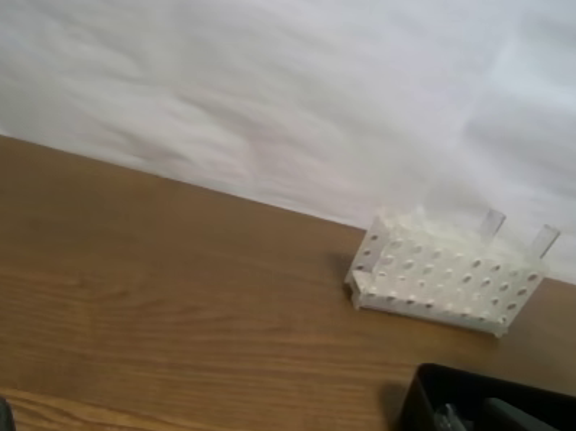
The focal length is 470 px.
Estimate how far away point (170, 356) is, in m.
0.353
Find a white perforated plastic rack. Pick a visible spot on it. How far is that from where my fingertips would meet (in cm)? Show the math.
Where the fingertips would meet: at (240, 427), depth ~ 9.6 cm
White perforated plastic rack: at (437, 272), depth ~ 46.9 cm
Ahead = object depth - fingertip depth = 46.9 - 9.6 = 37.3 cm
Right of the fingertips ~ 19.9 cm
Down from the fingertips ~ -1.7 cm
Total distance = sqrt(ahead**2 + right**2 + down**2) = sqrt(37.3**2 + 19.9**2 + (-1.7)**2) = 42.3 cm
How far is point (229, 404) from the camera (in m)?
0.330
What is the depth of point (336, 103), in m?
0.579
